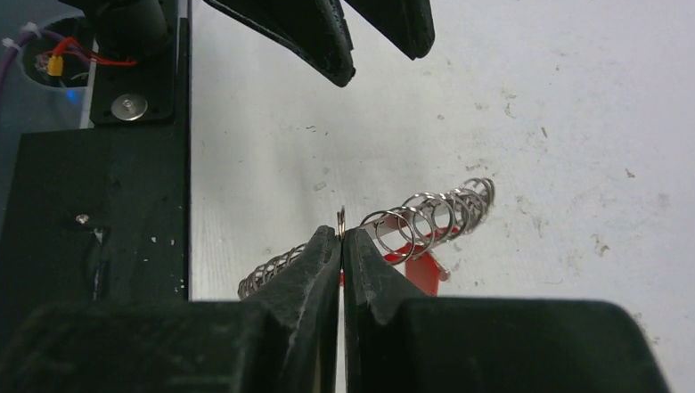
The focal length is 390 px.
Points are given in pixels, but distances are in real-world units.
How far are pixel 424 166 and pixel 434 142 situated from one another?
30mm

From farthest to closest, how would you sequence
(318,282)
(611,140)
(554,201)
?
1. (611,140)
2. (554,201)
3. (318,282)

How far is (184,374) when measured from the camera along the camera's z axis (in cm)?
3.1

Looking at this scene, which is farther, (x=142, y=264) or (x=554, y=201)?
(x=554, y=201)

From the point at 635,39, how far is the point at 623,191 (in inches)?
9.25

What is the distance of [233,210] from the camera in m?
0.321

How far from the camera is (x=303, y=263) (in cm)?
10.4

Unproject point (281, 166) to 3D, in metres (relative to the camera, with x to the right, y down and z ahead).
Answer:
(-0.059, -0.027, 0.344)

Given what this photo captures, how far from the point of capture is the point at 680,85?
44.5cm

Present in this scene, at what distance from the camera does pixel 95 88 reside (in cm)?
34.8

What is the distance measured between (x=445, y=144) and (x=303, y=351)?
1.108 ft

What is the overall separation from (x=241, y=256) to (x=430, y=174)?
0.181 m

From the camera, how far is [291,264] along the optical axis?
0.103 m

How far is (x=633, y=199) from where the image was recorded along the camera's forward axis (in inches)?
14.52

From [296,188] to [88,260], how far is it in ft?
0.548

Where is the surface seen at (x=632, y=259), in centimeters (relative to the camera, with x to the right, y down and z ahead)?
(25.4, 5.6, 34.1)

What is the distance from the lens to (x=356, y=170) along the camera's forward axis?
0.350m

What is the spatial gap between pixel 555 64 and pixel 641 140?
12.2 centimetres

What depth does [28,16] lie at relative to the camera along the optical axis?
0.383 metres

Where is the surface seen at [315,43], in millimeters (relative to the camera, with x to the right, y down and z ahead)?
(-12, -56, 141)

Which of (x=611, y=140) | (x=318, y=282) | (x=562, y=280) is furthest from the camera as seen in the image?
(x=611, y=140)

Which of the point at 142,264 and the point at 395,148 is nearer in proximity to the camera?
the point at 142,264

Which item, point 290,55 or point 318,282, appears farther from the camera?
point 290,55
